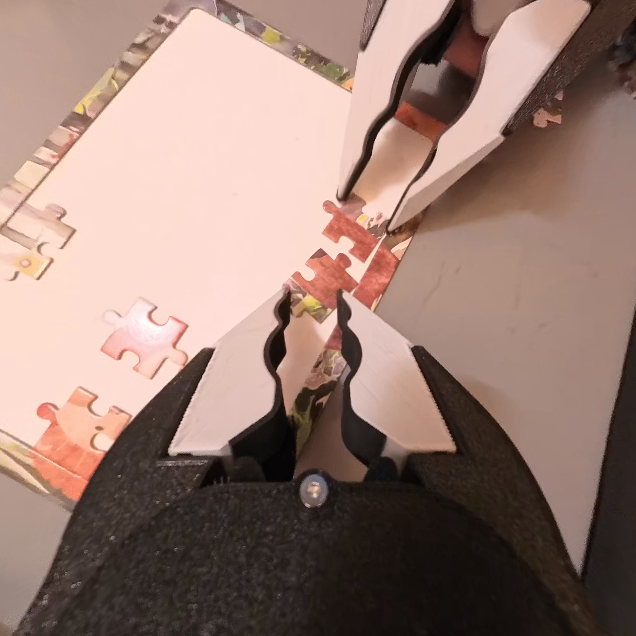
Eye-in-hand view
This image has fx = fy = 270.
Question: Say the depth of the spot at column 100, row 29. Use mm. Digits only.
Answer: 172

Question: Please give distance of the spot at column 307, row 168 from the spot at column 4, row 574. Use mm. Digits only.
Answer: 258

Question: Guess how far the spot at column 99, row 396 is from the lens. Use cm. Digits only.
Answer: 13.9

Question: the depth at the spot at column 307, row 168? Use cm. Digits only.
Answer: 16.9

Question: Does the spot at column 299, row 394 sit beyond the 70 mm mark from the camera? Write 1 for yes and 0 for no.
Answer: 1

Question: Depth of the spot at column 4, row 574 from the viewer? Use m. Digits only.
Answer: 0.123

